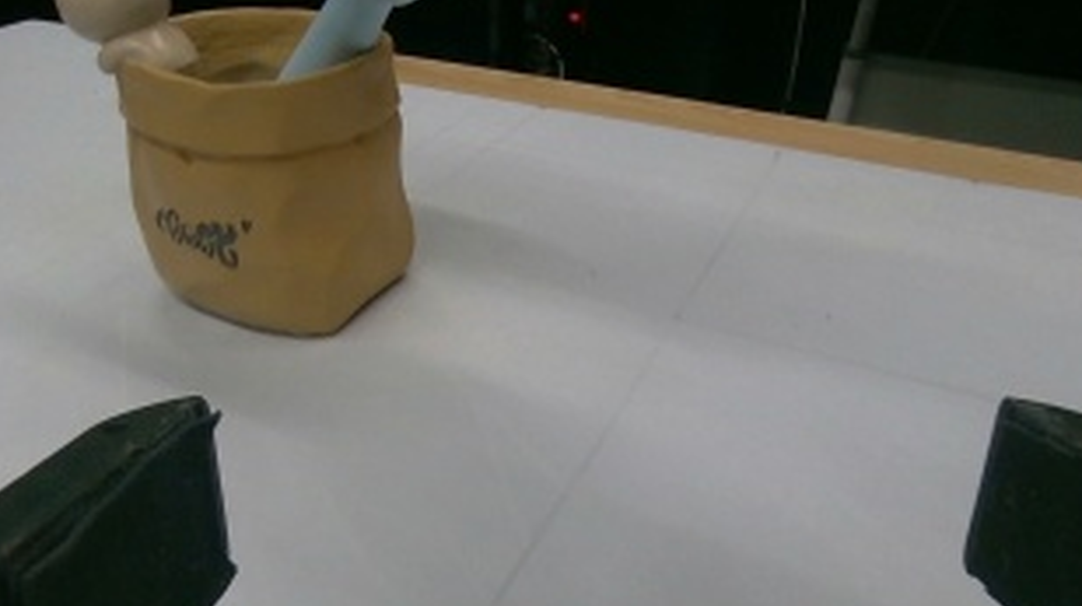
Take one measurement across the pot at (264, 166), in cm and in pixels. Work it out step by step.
Real size: about 7.8 cm
Edges: (131, 187), (396, 159)
Size in pixels = sqrt((396 - 131)^2 + (187 - 159)^2) = 266 px
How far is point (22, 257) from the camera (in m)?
0.272
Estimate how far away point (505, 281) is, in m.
0.259
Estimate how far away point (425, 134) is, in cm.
36.0
